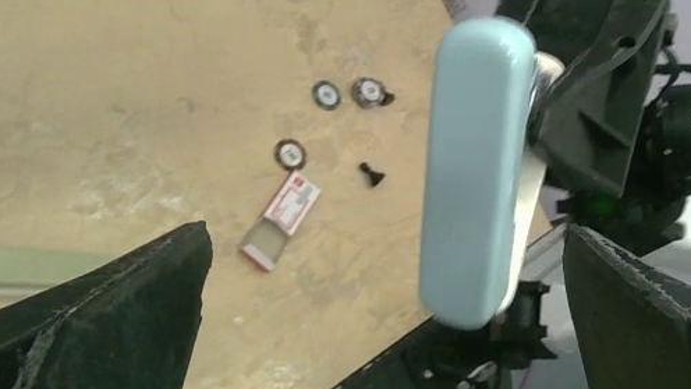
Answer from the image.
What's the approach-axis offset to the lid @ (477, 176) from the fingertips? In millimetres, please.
36mm
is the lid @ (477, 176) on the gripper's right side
yes
